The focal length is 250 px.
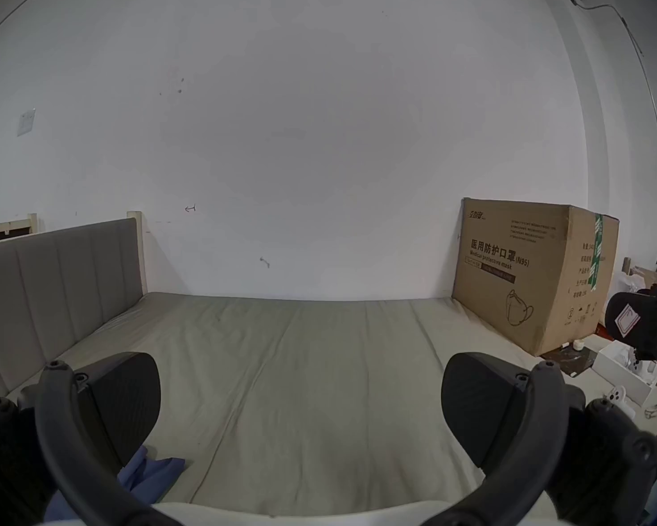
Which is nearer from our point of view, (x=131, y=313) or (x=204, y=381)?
(x=204, y=381)

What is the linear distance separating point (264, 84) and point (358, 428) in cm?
121.8

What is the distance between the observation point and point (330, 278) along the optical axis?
112.6cm

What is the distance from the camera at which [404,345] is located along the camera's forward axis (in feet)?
2.544

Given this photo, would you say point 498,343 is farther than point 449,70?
No

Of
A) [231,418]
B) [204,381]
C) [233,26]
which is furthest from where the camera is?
[233,26]

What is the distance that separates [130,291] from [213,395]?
0.693 metres

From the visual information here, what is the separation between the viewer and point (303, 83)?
2.926 feet

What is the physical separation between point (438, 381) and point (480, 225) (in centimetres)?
74.6

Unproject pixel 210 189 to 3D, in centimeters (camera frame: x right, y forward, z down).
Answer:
(-49.7, 95.8, -30.7)

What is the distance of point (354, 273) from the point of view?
1.135 m

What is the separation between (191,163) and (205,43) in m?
0.607

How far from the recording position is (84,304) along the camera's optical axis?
0.563 metres

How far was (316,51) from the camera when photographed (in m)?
0.855

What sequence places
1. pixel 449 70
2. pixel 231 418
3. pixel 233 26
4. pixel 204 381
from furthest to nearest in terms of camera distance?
pixel 449 70 → pixel 233 26 → pixel 204 381 → pixel 231 418

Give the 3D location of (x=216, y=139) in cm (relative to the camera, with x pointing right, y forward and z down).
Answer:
(-46.4, 90.7, -51.8)

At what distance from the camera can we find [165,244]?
987 mm

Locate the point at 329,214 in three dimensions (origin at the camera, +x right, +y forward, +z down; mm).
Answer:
(6, 1055, -203)

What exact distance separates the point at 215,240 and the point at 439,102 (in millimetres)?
1230

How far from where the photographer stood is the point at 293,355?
27.53 inches

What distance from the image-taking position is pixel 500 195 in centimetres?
114.2

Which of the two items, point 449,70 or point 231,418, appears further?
point 449,70

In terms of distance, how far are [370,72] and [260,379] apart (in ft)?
4.058
